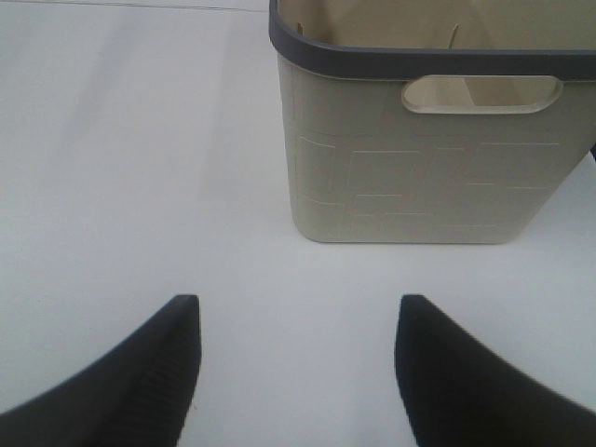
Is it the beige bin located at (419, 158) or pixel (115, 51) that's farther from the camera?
Pixel (115, 51)
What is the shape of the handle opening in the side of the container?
An elongated slot with rounded corners
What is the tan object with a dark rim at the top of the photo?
It is an open storage bin.
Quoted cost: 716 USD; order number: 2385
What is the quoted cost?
716 USD
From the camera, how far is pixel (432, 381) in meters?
About 0.095 m
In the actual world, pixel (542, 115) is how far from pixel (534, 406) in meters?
About 0.219 m
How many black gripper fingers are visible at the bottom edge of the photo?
Two
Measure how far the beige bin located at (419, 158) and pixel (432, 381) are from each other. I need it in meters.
About 0.203 m
